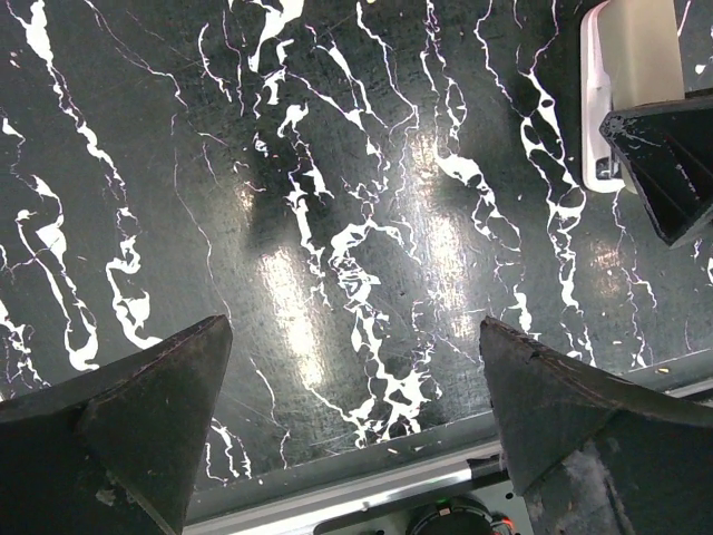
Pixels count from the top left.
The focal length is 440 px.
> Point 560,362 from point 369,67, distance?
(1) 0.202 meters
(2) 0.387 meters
1
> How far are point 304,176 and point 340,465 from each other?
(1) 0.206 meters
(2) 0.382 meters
1
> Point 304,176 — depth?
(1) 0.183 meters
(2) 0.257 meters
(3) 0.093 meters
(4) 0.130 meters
2
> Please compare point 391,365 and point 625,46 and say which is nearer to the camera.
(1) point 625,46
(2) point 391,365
1
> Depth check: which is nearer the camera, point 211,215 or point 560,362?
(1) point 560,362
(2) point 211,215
1
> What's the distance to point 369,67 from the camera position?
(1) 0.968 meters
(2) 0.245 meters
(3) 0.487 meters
2
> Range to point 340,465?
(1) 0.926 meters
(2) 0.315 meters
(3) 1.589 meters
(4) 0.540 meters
2
